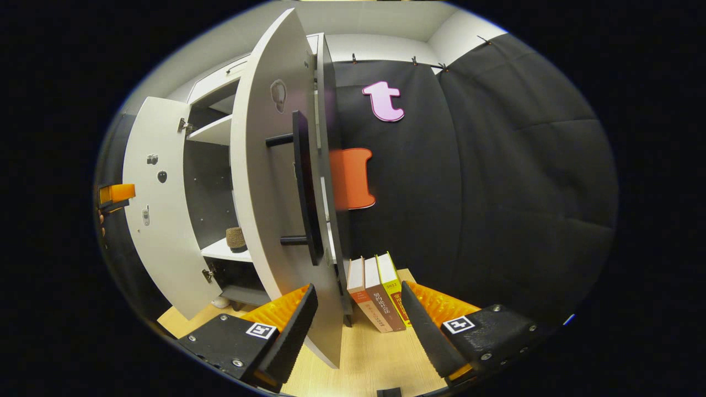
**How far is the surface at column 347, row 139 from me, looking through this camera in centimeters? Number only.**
81.1

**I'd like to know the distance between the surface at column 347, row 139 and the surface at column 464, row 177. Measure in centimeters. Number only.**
66.1

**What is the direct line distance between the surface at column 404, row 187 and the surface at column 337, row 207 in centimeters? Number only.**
53.6

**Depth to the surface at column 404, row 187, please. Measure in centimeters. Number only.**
83.8

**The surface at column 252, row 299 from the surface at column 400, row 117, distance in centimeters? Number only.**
112.1

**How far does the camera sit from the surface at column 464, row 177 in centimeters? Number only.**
80.8

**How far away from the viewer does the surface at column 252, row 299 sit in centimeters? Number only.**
44.9

